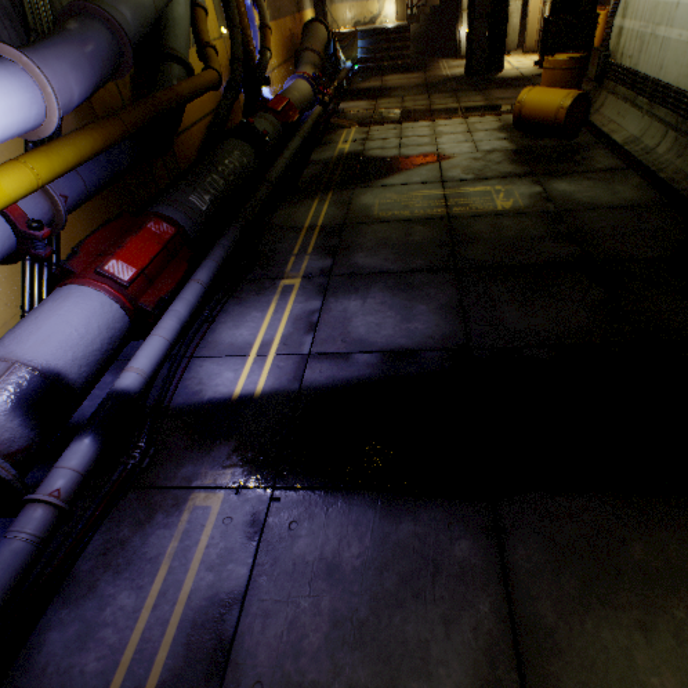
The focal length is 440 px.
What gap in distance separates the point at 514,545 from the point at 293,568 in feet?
4.40

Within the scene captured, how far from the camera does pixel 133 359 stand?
402cm

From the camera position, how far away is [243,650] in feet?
7.49

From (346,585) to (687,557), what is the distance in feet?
6.43

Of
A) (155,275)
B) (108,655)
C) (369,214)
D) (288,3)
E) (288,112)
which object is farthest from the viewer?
(288,3)

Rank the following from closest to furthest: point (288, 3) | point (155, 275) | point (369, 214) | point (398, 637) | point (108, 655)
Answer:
1. point (398, 637)
2. point (108, 655)
3. point (155, 275)
4. point (369, 214)
5. point (288, 3)

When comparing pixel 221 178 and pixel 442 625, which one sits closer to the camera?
pixel 442 625

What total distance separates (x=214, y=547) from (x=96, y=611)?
0.71 metres

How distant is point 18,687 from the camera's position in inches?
91.1

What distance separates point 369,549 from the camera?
2.63 metres

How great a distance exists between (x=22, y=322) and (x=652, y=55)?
10.0 metres

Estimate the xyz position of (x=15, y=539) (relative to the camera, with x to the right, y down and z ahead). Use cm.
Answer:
(-194, 117, 270)

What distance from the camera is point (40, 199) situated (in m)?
4.24

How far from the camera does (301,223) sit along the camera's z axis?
684 centimetres

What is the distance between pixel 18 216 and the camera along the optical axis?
12.8ft

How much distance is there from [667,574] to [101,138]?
5668 mm

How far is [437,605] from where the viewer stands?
2306 millimetres

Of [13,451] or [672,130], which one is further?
[672,130]

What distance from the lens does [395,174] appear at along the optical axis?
26.5ft

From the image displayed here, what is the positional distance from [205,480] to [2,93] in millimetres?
3022

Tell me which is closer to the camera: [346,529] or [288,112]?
[346,529]

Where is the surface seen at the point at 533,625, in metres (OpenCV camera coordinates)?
(1.00, 1.48, 2.15)

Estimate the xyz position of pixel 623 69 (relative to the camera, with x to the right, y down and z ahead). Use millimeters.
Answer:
(5457, -5296, 8650)
